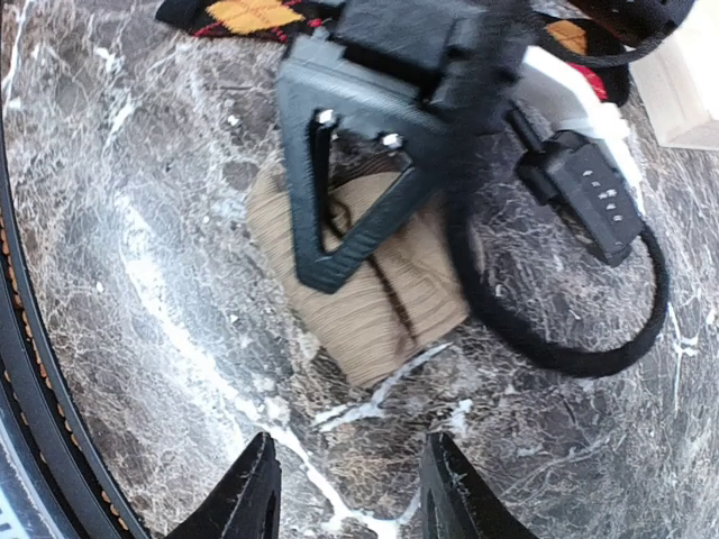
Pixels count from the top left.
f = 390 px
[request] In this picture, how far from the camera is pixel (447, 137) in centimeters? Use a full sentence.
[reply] The distance from the camera to pixel (447, 137) comes out to 10.3 cm.
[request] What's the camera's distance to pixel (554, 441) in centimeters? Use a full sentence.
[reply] The range from the camera to pixel (554, 441) is 17.3 cm.
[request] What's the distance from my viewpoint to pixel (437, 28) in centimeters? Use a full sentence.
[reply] Measured from the camera, pixel (437, 28) is 8.2 cm away.
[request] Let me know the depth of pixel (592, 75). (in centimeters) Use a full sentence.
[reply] The scene depth at pixel (592, 75) is 18.6 cm.
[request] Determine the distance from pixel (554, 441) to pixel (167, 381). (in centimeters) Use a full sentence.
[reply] The vector from pixel (554, 441) to pixel (167, 381) has a length of 19.9 cm.
